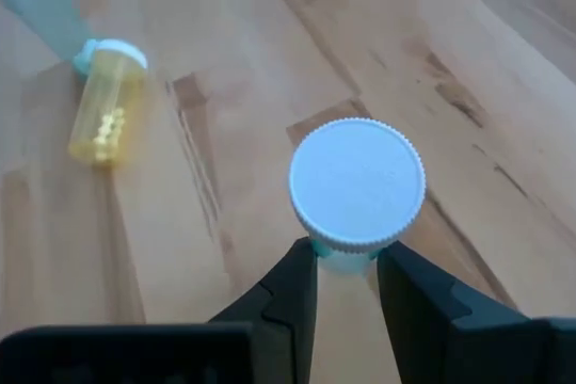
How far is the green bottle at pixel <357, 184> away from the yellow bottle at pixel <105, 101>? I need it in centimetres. They're about 17.3 cm apart.
